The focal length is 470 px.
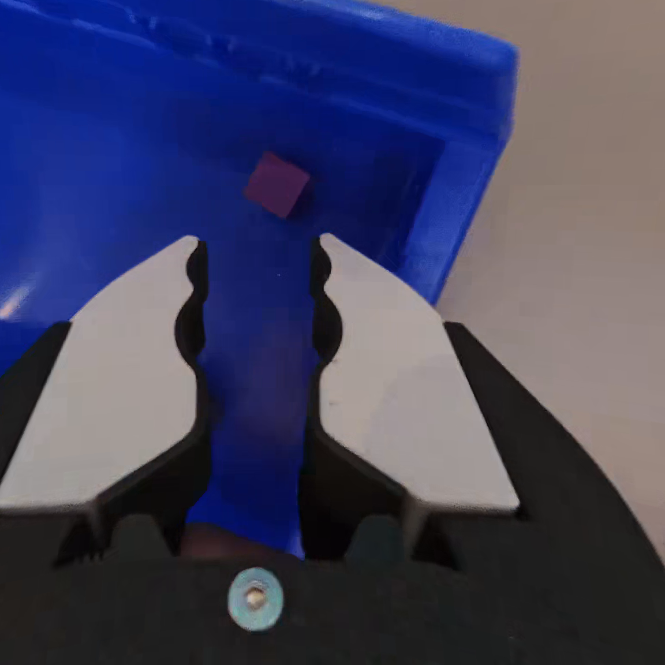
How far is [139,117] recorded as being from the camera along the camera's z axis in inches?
7.39

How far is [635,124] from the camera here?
6.90 inches

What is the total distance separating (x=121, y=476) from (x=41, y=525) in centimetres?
1.1

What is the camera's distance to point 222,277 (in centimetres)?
20.5

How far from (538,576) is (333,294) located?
0.194 ft

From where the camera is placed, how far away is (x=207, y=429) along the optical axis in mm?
74

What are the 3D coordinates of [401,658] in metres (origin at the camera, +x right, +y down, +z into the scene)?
(0.006, 0.030, 0.051)

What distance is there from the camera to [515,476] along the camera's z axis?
2.88 inches

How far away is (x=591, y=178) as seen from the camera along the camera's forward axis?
0.597ft

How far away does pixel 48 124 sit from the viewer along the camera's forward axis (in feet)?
0.631

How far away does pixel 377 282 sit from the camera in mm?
107

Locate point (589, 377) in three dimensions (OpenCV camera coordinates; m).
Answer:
(0.097, 0.014, 0.204)

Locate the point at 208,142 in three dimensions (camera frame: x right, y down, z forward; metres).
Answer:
(-0.056, -0.085, 0.188)

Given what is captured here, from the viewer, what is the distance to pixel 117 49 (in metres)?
0.175
